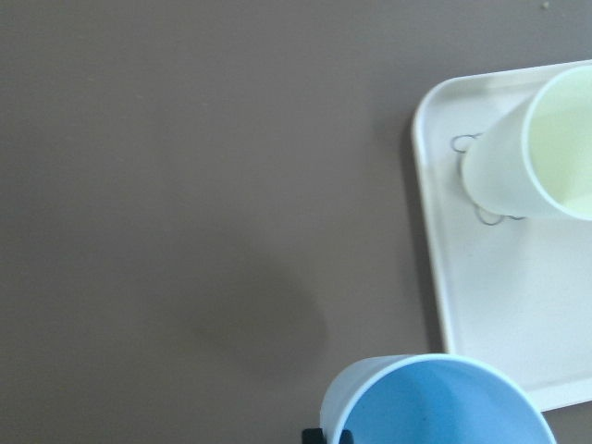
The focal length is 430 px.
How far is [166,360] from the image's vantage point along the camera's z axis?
26.2cm

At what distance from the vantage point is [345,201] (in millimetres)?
277

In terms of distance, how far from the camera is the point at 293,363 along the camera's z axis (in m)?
0.267

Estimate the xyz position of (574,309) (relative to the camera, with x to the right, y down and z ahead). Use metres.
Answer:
(0.184, 0.056, 0.283)

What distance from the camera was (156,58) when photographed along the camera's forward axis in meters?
0.274

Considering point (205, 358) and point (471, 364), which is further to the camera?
point (205, 358)

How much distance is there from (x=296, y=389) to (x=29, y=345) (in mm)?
163

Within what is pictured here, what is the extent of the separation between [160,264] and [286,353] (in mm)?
95

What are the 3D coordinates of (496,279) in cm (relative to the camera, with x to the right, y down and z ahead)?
(13.0, 3.6, 28.0)

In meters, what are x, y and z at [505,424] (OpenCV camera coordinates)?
(0.090, 0.086, 0.186)

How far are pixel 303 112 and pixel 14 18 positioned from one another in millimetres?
191

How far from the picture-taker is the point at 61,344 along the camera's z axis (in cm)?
25.7

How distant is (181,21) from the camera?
0.909 feet

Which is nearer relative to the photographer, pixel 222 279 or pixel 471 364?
pixel 471 364

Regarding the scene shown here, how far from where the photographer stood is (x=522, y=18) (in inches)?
11.70

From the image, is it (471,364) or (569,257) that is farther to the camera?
(569,257)

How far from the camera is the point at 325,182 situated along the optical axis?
27.7 cm

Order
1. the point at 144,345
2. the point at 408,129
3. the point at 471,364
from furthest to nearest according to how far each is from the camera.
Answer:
1. the point at 408,129
2. the point at 144,345
3. the point at 471,364

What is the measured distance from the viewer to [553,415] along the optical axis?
277mm

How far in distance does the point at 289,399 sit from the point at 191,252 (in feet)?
0.358

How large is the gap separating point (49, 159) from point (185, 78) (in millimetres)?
98

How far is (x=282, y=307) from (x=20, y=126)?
0.197 m

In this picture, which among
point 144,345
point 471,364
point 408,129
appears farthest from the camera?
point 408,129
